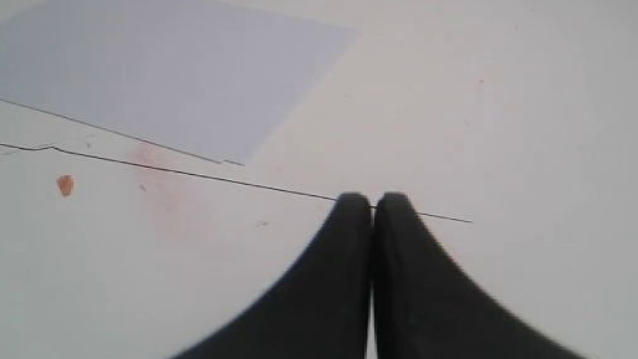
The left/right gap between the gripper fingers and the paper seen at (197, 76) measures 13.1 centimetres to the left.
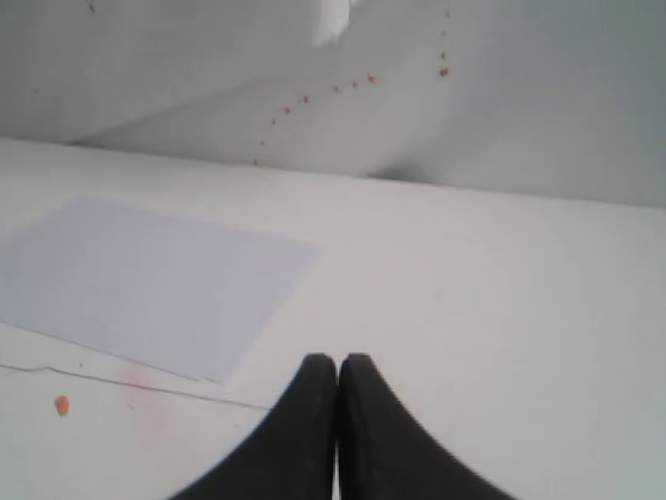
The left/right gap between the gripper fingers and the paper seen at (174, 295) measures 13.3 centimetres to the left.
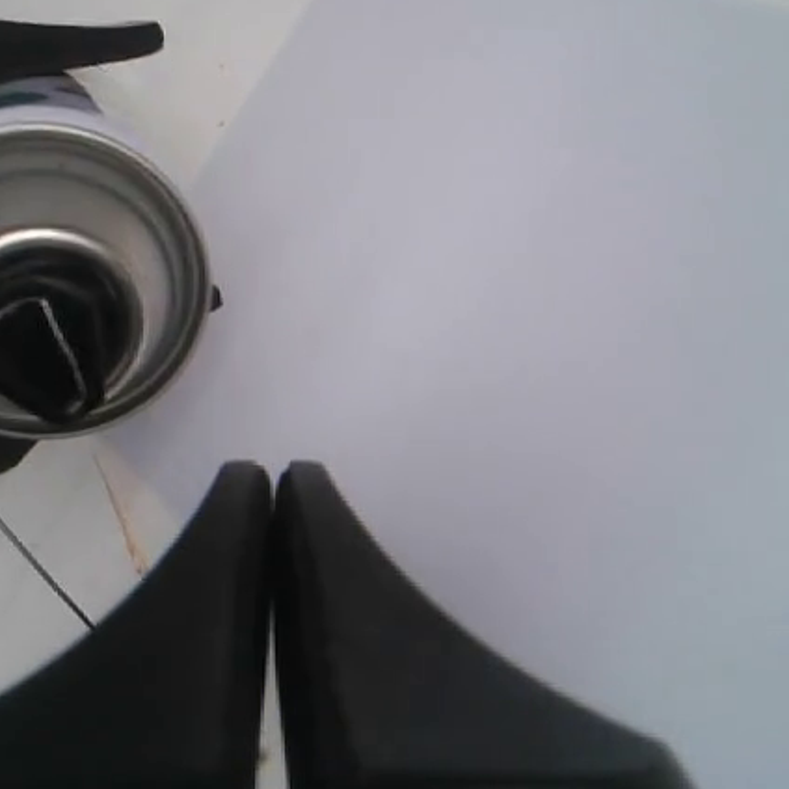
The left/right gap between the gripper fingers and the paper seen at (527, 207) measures 7.5 centimetres to the right.
